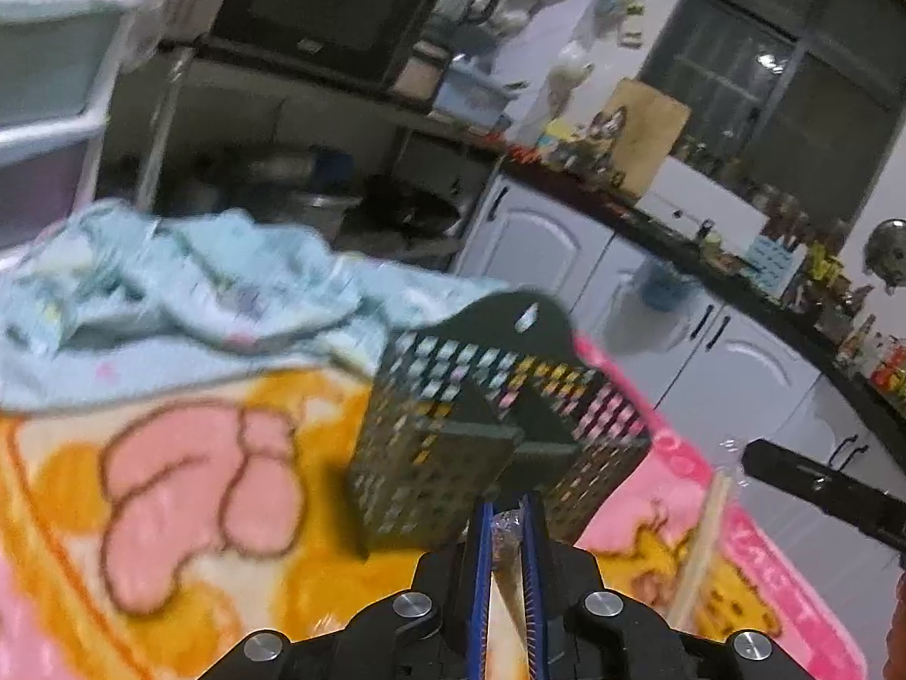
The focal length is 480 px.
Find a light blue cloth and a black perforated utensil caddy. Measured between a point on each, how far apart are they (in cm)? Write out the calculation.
Light blue cloth: at (127, 304), depth ≈ 28.5 cm
Black perforated utensil caddy: at (484, 402), depth ≈ 28.7 cm
Gap across the image ≈ 29.2 cm
Depth gap = 28.7 - 28.5 = 0.2 cm
Distance = sqrt(gap across the image^2 + depth gap^2) = sqrt(29.2^2 + 0.2^2) = 29.2 cm
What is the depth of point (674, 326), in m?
1.428
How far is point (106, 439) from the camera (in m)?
0.230
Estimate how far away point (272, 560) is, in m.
0.238
